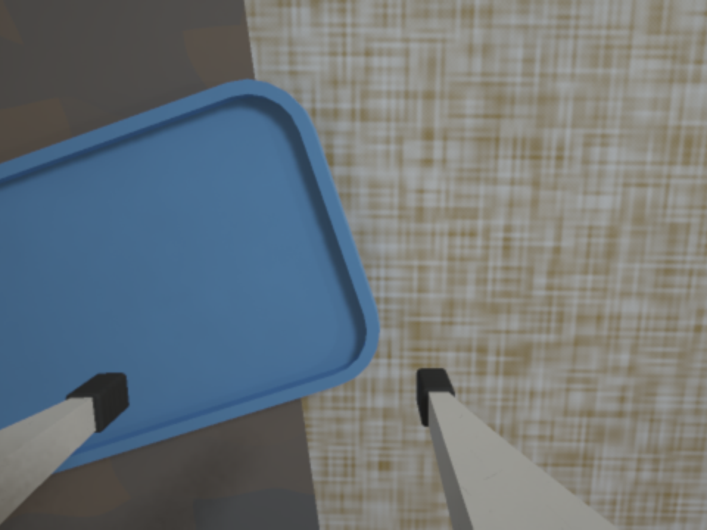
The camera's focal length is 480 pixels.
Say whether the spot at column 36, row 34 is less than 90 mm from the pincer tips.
Nope
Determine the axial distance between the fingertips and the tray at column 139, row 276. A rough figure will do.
12 cm in the pointing direction.
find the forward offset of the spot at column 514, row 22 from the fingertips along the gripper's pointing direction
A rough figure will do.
I'd say 11 cm.
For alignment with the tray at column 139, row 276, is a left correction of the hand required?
Yep
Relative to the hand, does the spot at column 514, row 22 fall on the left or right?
Hmm, right.
